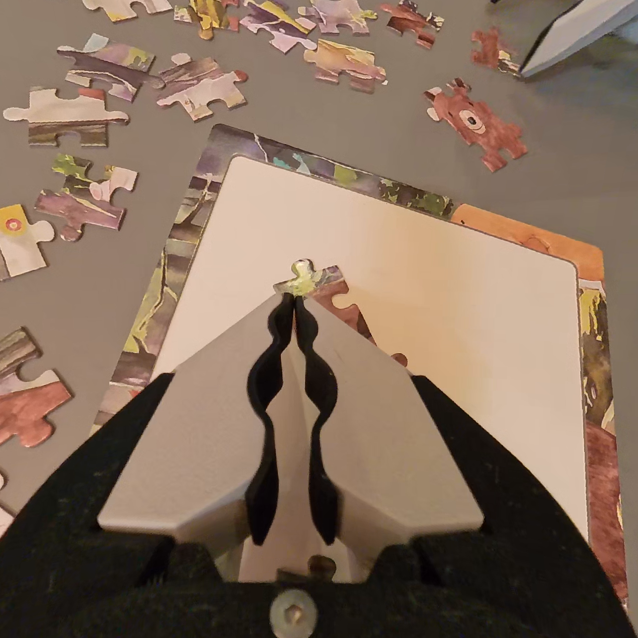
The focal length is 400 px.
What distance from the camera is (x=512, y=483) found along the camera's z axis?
71mm

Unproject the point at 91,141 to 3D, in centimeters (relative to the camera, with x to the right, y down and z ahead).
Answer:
(-10.3, -7.9, 18.1)

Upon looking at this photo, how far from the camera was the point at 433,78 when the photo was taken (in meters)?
0.254

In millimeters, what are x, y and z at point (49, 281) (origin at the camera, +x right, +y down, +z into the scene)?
(-106, -15, 154)

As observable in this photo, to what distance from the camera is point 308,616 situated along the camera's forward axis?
50mm

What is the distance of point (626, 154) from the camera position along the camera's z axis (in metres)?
0.271

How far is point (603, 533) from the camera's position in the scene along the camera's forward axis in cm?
17.0

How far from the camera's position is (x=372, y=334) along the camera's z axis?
0.179 meters

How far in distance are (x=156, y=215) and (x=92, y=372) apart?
0.073m

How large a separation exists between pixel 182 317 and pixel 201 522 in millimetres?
111

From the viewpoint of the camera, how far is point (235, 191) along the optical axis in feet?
0.623

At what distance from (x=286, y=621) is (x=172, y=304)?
0.134 m

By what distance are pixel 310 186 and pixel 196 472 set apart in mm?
161

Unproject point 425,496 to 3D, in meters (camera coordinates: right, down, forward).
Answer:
(0.018, 0.030, 0.068)

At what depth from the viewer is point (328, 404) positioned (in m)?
0.100

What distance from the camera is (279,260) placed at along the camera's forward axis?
0.597 feet
